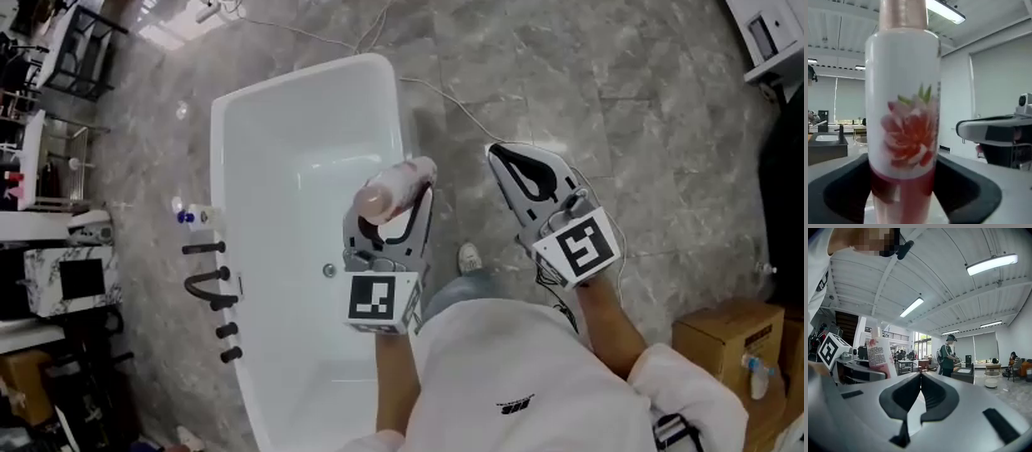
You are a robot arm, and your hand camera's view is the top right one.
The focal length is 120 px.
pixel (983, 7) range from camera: 1.69 metres
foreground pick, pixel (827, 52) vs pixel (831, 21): Pixel (831, 21)
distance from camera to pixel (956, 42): 2.95 metres
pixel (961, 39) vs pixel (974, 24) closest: Pixel (974, 24)
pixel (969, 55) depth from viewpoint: 3.00 metres
